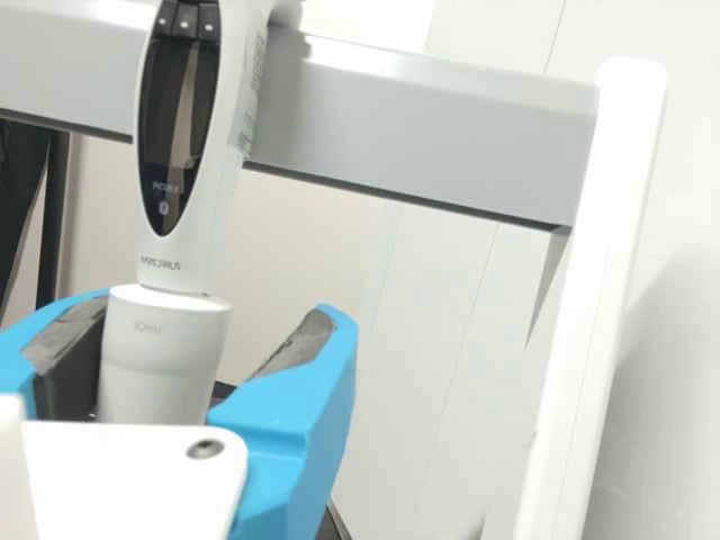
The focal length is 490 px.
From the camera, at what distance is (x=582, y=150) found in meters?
0.168

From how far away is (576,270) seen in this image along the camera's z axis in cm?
16.2

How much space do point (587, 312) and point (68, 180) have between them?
108.6 centimetres

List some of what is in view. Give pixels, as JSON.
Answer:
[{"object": "pipette", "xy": [170, 350]}]

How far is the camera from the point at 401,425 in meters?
0.377

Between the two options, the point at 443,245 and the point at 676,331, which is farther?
the point at 443,245

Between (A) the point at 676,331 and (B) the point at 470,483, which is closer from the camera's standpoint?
(A) the point at 676,331

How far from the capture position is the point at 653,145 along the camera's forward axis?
0.531 ft

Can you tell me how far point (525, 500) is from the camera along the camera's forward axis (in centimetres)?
15.8

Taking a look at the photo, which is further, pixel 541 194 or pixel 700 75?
pixel 700 75

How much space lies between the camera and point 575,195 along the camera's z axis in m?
0.168

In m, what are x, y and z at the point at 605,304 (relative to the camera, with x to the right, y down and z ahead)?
(0.077, 0.011, 0.158)

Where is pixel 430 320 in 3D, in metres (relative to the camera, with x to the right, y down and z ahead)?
(0.048, 0.037, 0.361)

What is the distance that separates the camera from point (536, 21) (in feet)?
0.982

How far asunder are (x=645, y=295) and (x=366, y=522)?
0.294 meters

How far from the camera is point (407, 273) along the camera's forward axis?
15.68 inches

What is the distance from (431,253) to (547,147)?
0.202 m

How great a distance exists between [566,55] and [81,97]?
242mm
